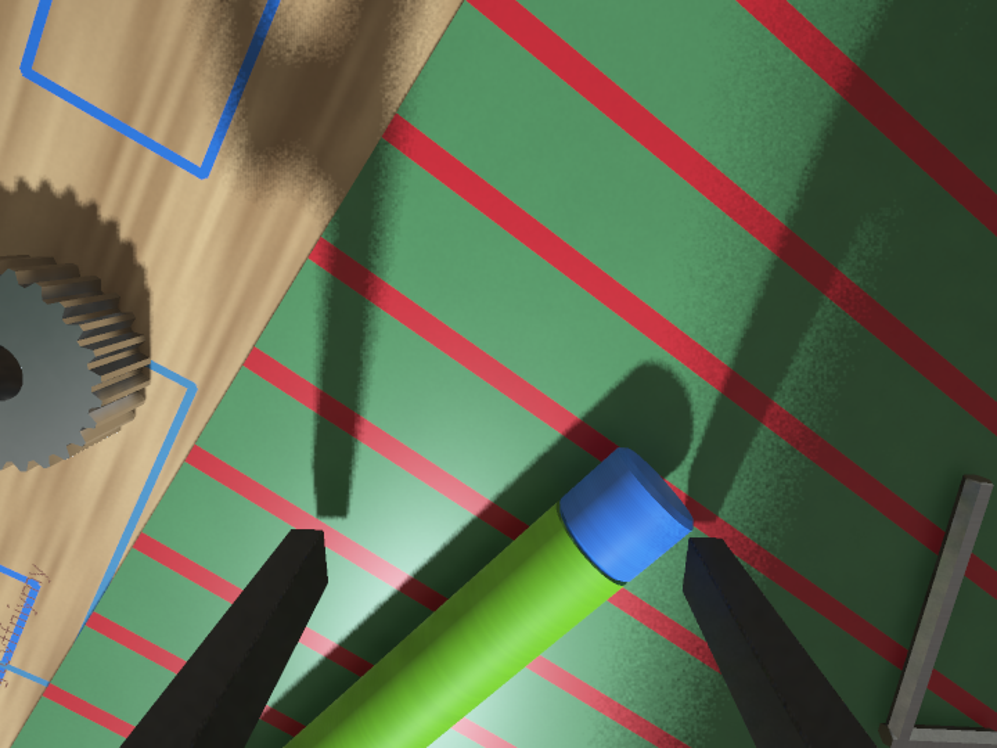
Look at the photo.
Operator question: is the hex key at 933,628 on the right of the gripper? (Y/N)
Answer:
Y
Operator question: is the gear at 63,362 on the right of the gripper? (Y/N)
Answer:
N
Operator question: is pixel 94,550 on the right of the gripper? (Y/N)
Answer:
N
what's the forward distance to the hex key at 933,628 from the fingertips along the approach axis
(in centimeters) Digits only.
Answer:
0.5
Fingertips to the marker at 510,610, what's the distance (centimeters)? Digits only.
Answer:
0.8
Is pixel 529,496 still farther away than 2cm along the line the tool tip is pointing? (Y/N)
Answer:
N
